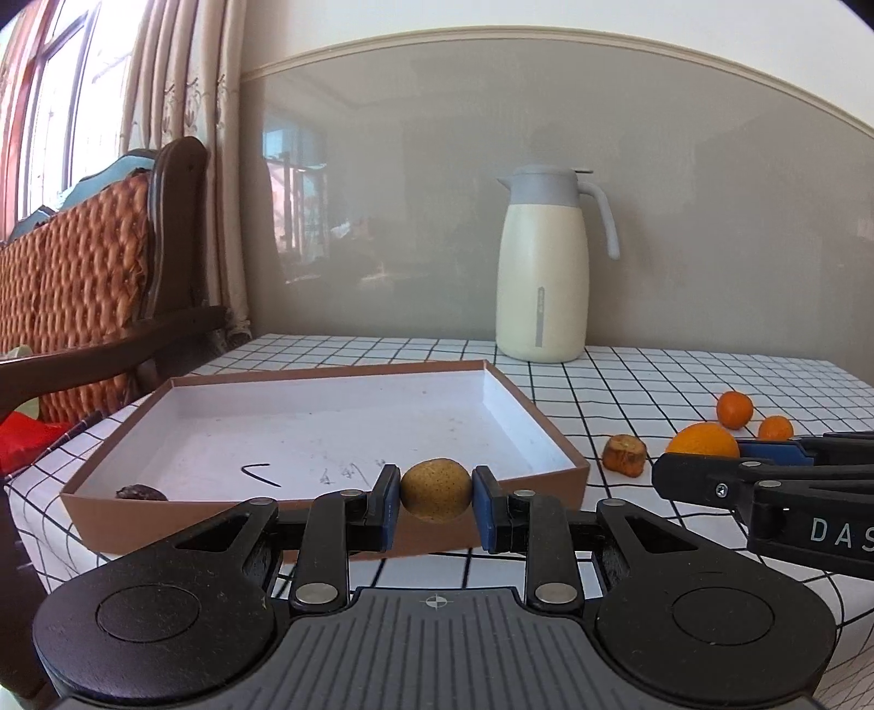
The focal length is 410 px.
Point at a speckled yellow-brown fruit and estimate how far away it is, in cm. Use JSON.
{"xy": [438, 486], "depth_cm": 13.6}
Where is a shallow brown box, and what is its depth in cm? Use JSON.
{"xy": [293, 437], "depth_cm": 34.3}
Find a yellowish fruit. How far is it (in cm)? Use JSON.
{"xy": [705, 437], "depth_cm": 28.2}
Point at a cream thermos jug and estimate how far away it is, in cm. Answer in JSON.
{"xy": [541, 317], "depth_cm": 52.1}
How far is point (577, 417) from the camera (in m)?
0.39
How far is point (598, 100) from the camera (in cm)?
52.8
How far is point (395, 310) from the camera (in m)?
0.70
